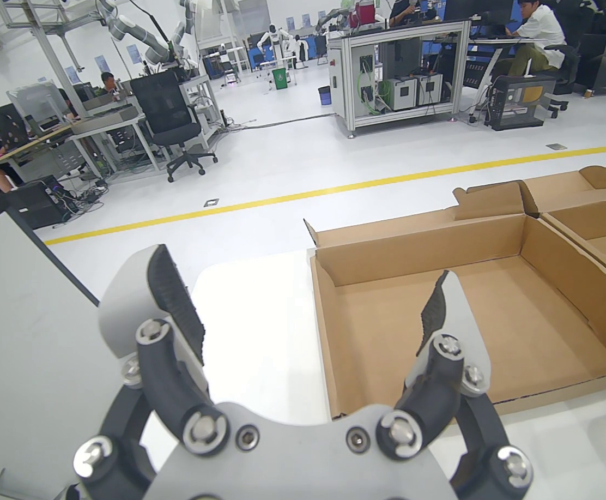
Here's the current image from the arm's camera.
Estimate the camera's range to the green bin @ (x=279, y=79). 5660 mm from the camera.
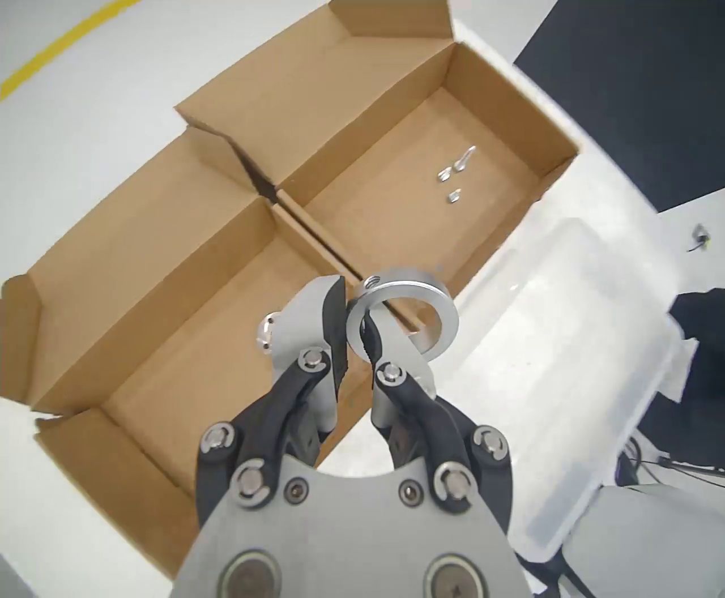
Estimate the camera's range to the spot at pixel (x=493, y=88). 342 mm from the camera.
